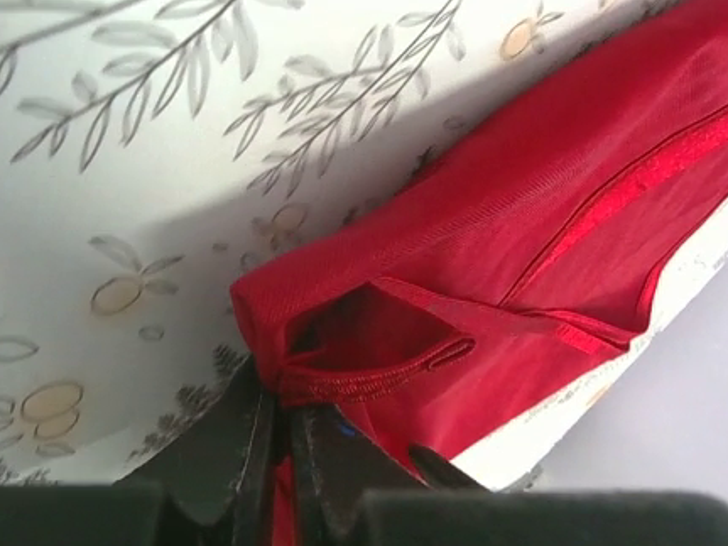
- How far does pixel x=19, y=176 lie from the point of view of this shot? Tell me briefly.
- Seen from the camera, pixel x=19, y=176 lies at a depth of 0.08 m.
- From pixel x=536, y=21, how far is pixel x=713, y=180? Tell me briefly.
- Pixel x=536, y=21 and pixel x=713, y=180 are 0.19 m apart.
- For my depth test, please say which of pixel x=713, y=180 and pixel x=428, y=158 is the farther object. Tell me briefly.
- Checking pixel x=713, y=180 against pixel x=428, y=158, the farther from the camera turns out to be pixel x=713, y=180.
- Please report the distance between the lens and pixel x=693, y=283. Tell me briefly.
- The depth of pixel x=693, y=283 is 0.50 m.
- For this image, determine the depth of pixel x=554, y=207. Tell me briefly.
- The z-distance from the camera to pixel x=554, y=207 is 0.19 m.
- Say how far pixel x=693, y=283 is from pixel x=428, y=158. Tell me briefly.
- The straight-line distance between pixel x=693, y=283 and pixel x=428, y=158 is 0.43 m.
